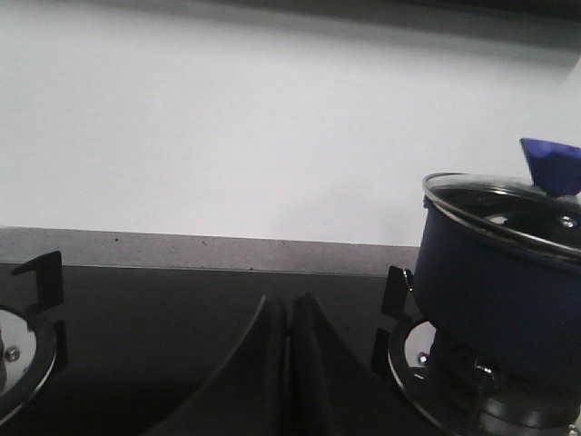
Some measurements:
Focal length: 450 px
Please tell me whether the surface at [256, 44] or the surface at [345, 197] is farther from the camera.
The surface at [345, 197].
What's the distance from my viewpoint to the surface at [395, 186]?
58.0 centimetres.
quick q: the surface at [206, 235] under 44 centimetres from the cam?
Nope.
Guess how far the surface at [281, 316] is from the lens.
9.8 centimetres.
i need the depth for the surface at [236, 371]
7.6 centimetres.
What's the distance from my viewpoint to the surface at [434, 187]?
33.7 centimetres.
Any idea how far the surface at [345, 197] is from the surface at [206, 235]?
18.5 centimetres.
